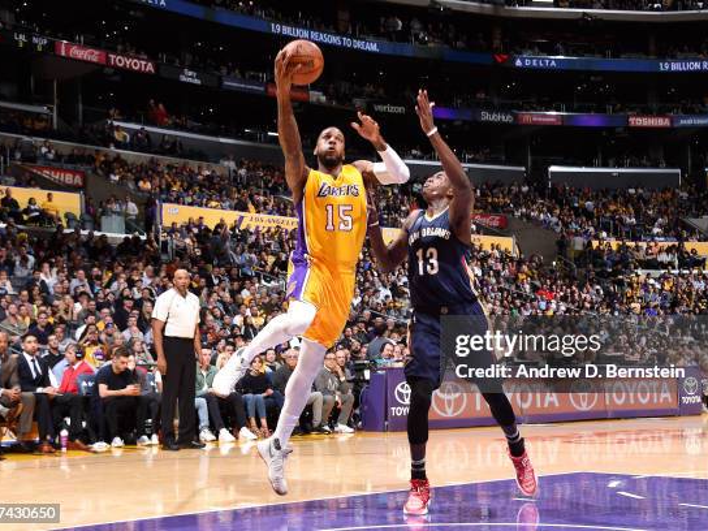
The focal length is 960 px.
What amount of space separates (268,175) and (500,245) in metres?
8.23

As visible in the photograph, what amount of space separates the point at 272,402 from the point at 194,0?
2388 cm

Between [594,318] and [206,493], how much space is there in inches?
558

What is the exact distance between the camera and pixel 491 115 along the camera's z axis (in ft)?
136

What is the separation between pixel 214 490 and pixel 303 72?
11.1 feet

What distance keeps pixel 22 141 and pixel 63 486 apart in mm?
20510

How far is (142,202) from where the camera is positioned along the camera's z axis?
83.2 feet

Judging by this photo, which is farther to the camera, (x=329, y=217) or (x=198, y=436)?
(x=198, y=436)

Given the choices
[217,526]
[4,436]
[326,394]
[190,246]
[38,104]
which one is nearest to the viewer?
[217,526]

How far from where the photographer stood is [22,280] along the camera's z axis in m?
17.0

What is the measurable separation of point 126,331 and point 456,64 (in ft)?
101

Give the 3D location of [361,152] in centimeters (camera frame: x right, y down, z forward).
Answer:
(30, -466, 3956)

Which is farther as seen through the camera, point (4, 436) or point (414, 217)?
point (4, 436)

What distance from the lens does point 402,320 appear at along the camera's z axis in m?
20.5

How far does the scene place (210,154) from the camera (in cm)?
3540

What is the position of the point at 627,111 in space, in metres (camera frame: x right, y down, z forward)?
(12.72, -7.16, 44.16)

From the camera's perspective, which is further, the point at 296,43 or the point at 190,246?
the point at 190,246

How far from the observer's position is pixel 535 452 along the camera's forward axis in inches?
435

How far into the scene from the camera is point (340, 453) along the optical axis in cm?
1103

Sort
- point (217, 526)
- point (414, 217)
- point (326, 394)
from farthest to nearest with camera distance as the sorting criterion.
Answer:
point (326, 394)
point (414, 217)
point (217, 526)

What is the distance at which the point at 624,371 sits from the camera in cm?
1858

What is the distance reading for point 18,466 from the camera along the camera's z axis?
9818mm

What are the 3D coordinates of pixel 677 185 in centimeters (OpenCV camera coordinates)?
(1472, -364, 4325)
